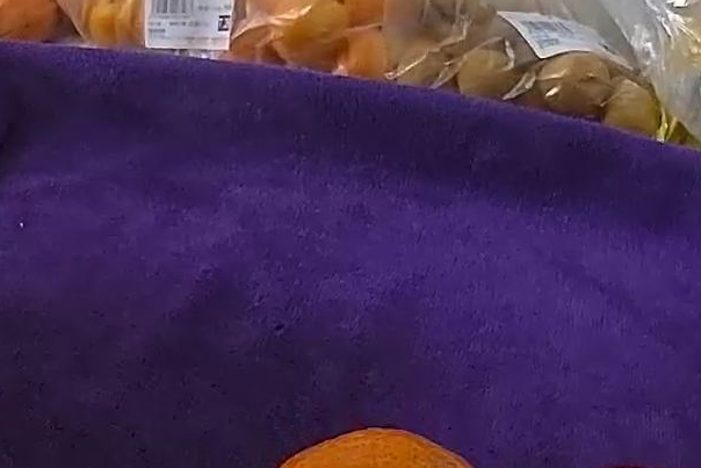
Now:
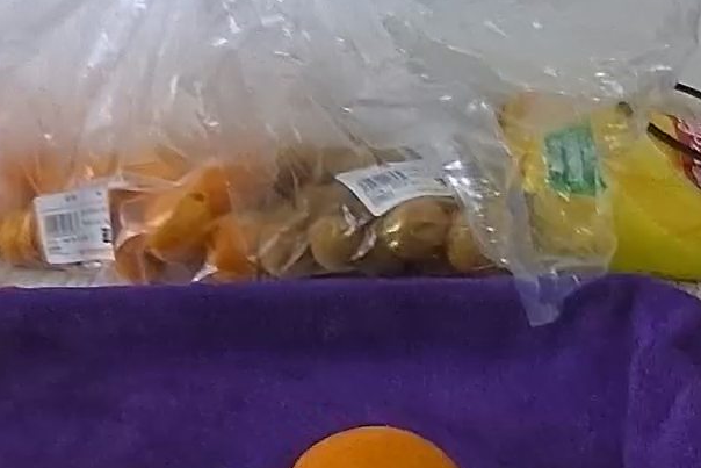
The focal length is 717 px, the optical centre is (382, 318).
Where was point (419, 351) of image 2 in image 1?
[575, 202]
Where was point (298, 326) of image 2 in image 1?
[446, 146]
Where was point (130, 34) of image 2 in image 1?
out of view
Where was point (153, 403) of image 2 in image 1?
[258, 198]
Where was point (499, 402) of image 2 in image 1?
[654, 276]
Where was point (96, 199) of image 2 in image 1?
out of view
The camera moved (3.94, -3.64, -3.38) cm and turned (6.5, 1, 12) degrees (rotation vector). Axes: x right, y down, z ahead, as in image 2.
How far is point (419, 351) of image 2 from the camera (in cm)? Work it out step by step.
In image 1: (575, 202)
Lens distortion: too large to triangulate
Depth by eye: about 26.7 cm
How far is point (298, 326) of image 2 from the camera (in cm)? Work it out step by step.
In image 1: (446, 146)
Lens distortion: small
Without the rotation = (446, 146) rotated by (-6.5, -1, -12) degrees = (404, 222)
Parallax in x = 404 - 298 = 106 px
Pixels from centre = 404 - 382 = 22 px
Depth = (focal length * move right - pixels from centre * move ahead) / parallax = (717 * 3.94 - 22 * (-3.38)) / 106 = (2824.98 - (-74.36)) / 106 = 2899.34 / 106 = 27.4 cm
